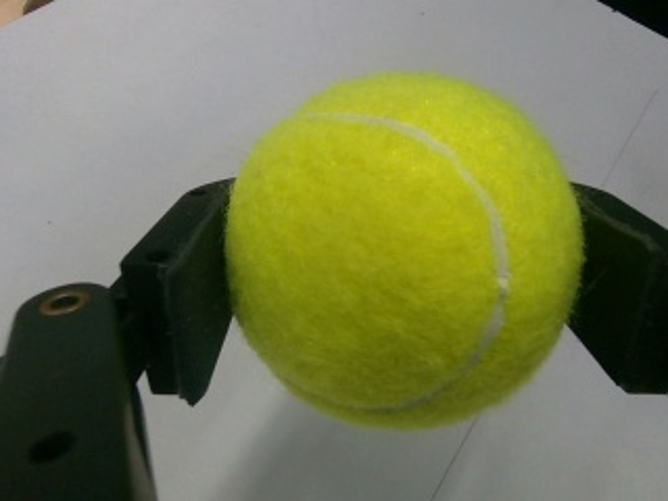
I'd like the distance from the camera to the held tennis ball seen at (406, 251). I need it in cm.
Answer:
Around 7.2 centimetres.
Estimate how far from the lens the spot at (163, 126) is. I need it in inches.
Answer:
Around 8.9 inches.
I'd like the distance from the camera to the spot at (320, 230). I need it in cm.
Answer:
Around 7.6 centimetres.
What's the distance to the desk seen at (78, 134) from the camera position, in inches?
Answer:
Around 8.6 inches.
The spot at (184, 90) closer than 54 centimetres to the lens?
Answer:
Yes.
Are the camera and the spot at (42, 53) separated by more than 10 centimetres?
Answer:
Yes.
